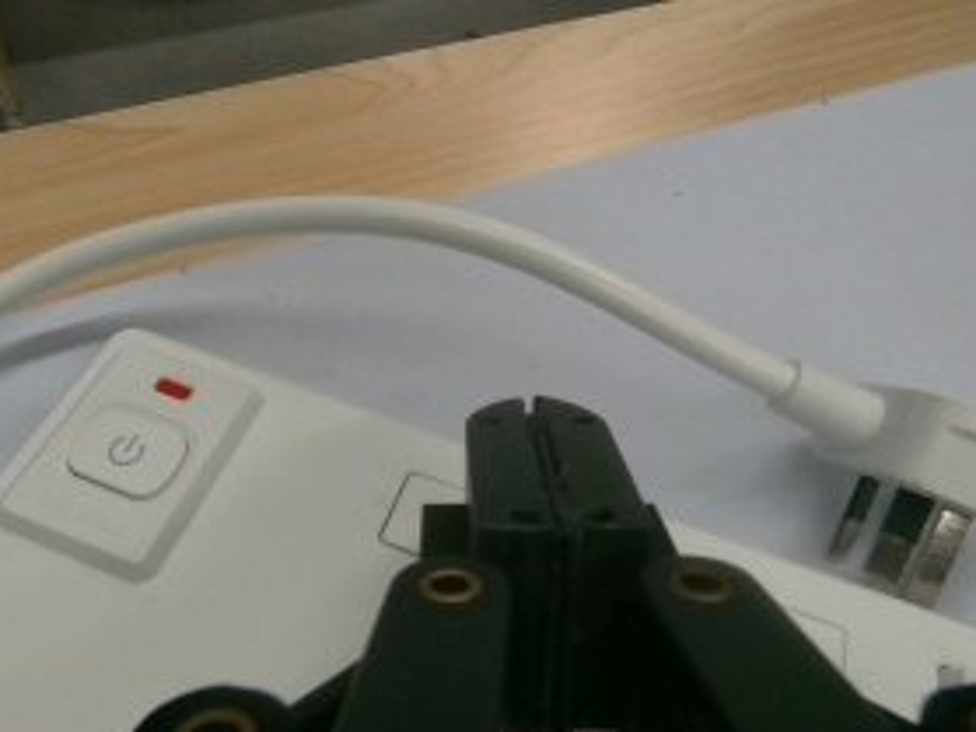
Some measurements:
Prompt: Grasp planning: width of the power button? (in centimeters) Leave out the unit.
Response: 1.3

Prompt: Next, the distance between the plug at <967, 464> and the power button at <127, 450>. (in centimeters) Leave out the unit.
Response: 14.0

